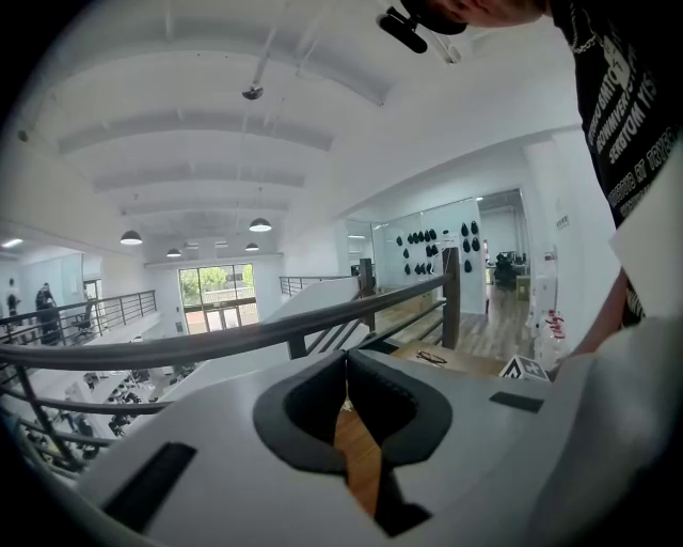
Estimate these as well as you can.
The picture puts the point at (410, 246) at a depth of 4.0 m.
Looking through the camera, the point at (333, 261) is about 3.7 m away.
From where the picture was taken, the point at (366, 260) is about 2.6 m away.
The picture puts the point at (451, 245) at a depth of 3.1 m.
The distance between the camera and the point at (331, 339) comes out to 2.3 m.
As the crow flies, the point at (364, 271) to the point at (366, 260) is 0.2 m.
